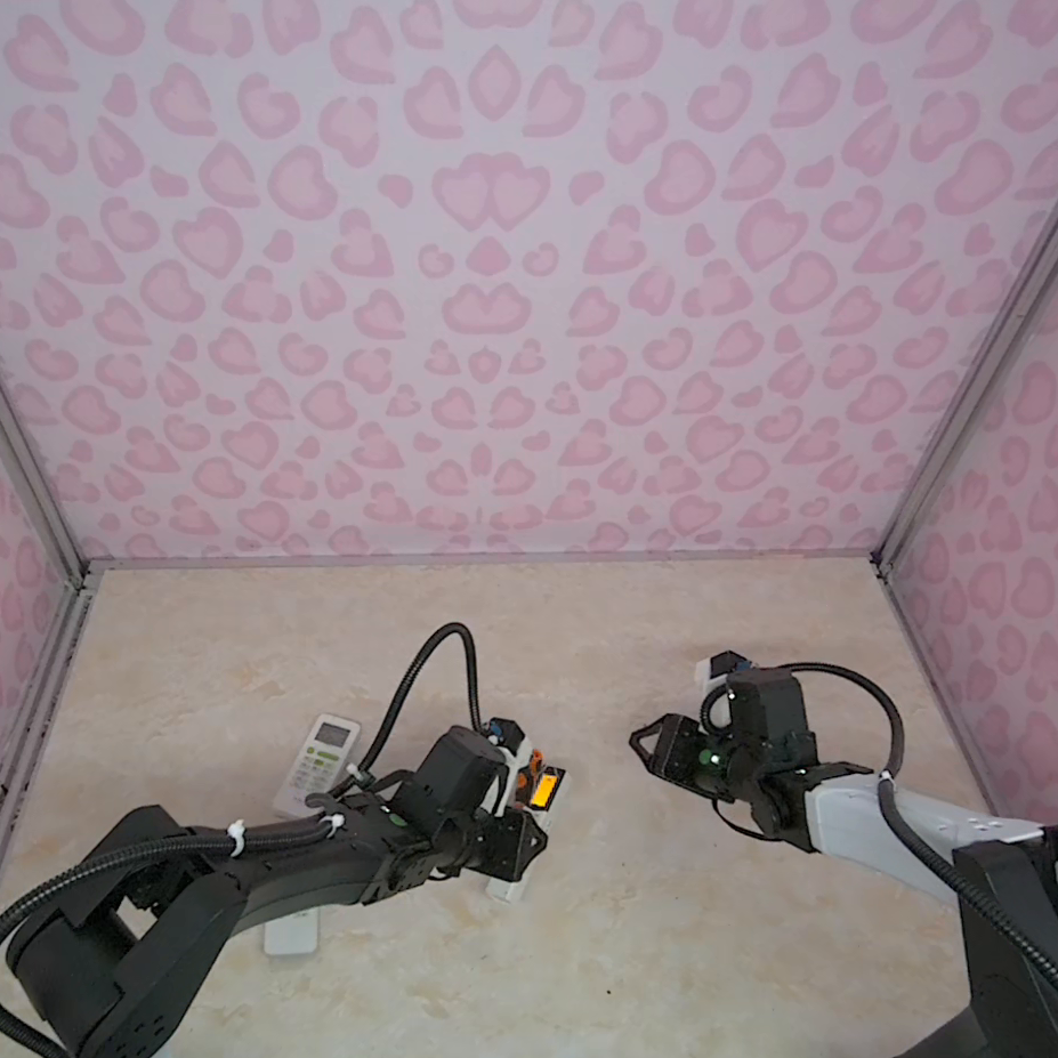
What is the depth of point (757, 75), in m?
0.81
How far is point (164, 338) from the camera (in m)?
0.99
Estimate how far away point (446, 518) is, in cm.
120.7
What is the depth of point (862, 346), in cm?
102.0
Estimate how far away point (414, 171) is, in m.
0.87
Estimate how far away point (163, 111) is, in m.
0.82
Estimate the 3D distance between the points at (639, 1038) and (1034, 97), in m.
0.98
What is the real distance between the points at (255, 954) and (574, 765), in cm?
41.7
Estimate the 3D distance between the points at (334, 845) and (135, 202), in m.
0.70
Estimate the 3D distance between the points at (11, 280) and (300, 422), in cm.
35.0
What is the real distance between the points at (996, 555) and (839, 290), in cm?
38.5
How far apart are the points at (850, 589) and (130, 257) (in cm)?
102.4
